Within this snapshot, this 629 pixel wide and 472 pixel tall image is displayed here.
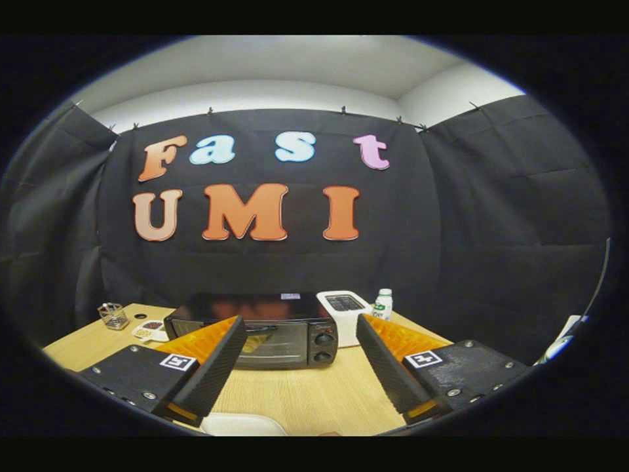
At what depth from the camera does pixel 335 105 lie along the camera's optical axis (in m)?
1.50

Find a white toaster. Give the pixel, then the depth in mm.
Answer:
(344, 311), 535 mm

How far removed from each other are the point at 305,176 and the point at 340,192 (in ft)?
0.59

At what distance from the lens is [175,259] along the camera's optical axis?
2.755 ft

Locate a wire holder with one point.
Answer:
(113,315)

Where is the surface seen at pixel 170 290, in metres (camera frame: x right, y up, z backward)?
(-0.687, -0.293, -0.829)

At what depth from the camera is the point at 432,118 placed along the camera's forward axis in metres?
1.36

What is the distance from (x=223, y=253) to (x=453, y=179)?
125.3 cm

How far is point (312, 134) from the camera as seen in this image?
3.200 ft

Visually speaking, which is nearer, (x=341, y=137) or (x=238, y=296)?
(x=238, y=296)

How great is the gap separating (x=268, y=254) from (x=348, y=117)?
949mm

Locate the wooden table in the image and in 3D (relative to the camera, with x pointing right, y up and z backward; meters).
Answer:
[295,393], at (-0.031, -0.365, -0.318)

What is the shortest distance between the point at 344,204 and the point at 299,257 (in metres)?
0.35

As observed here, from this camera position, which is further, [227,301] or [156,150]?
[156,150]

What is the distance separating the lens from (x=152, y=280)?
81.5 cm

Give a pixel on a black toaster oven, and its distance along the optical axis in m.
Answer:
(263, 328), 0.401 m

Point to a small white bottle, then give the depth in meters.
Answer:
[382,305], 0.531 meters

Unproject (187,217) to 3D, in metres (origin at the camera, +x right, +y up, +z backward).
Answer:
(-0.580, 0.101, -0.856)

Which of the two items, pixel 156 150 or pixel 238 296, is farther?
pixel 156 150

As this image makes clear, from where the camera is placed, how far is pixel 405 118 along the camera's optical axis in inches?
64.95

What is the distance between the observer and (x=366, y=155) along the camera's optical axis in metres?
1.01

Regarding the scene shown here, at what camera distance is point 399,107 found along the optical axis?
165.3cm
